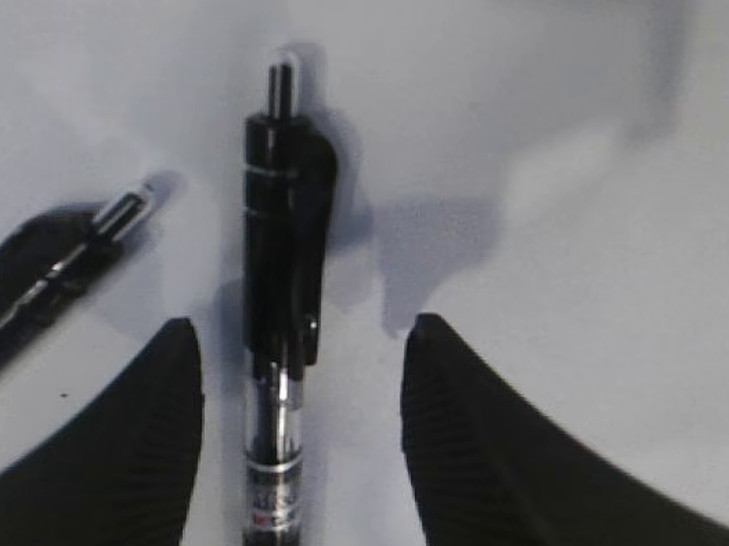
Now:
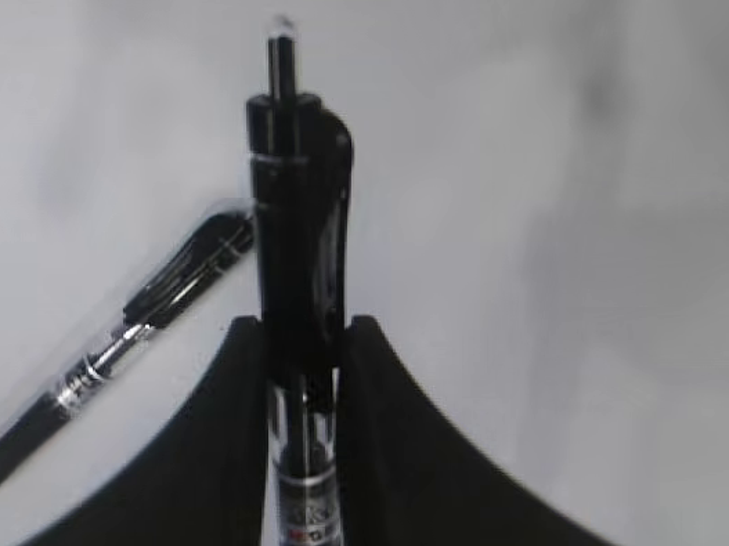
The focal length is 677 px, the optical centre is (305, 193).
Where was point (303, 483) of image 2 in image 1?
moved
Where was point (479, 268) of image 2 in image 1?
[476, 277]
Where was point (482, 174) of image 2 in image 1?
[489, 132]
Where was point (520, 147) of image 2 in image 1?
[553, 86]
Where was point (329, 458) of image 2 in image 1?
moved
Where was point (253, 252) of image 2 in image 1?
[110, 272]
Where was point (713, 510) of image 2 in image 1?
out of view
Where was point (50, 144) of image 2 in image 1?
out of view
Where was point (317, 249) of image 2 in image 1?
moved
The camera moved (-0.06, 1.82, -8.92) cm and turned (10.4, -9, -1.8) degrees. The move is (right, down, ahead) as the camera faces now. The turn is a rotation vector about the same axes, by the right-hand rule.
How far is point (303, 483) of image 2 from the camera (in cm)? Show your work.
In image 1: it moved, so can't triangulate
Estimated depth ≈ 11.8 cm
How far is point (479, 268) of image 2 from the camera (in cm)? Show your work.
In image 1: (476, 277)
Lens distortion: small
With the camera's turn undone = (476, 277) rotated by (-10.4, 9, 1.8) degrees = (600, 423)
Shift in y = 423 - 268 = 155 px
Pixels from centre = 423 - 193 = 230 px
Depth = (focal length * move down - pixels from centre * move ahead) / shift = (677 * 1.82 - 230 * (-8.92)) / 155 = (1232.14 - (-2051.6)) / 155 = 3283.74 / 155 = 21.2 cm
